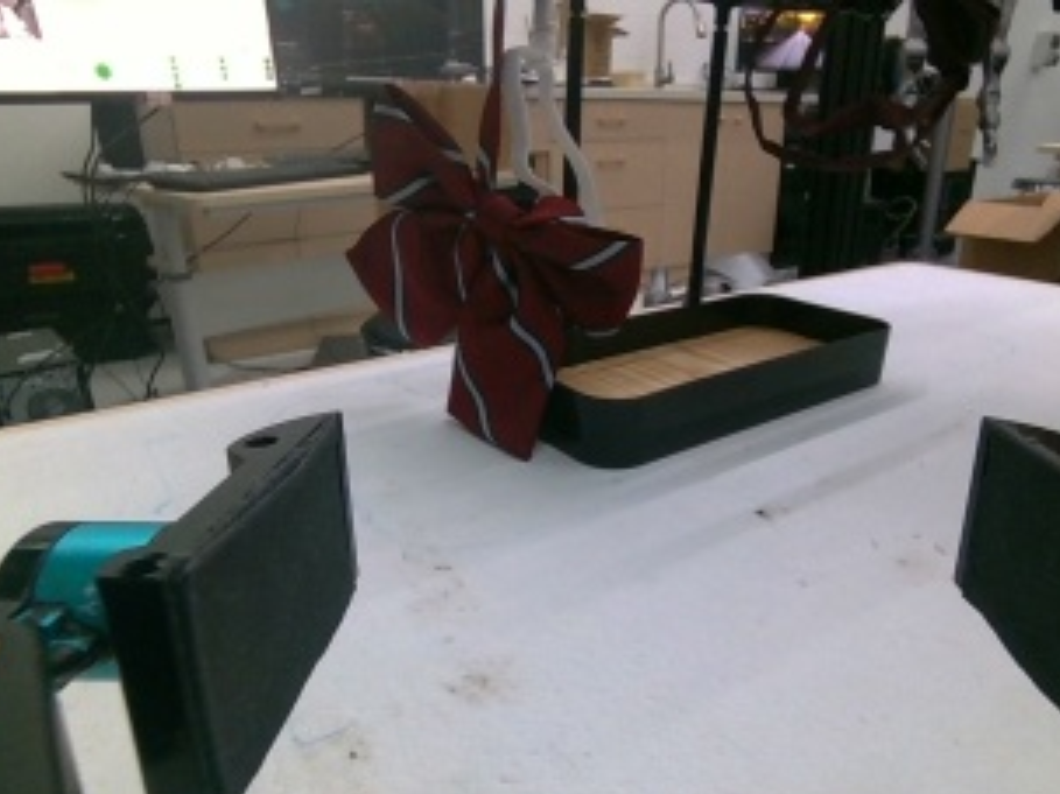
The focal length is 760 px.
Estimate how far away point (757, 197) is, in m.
3.407
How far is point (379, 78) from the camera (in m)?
1.762
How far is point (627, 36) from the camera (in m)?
3.061
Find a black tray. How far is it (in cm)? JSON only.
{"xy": [613, 431], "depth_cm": 29.7}
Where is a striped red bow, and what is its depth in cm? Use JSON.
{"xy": [484, 271], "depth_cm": 31.5}
